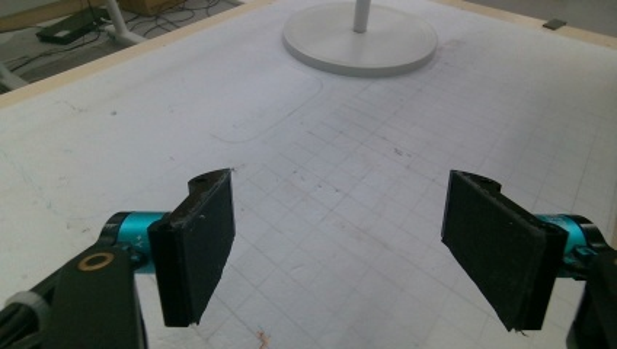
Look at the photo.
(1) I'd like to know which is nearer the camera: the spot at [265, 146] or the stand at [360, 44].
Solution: The spot at [265, 146].
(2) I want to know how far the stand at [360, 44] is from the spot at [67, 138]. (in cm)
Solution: 33.8cm.
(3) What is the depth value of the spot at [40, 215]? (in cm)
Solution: 23.3cm.
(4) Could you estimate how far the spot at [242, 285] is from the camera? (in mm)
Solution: 200mm.
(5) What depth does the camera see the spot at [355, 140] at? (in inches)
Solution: 11.6in.
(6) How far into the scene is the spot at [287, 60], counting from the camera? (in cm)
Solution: 39.5cm.
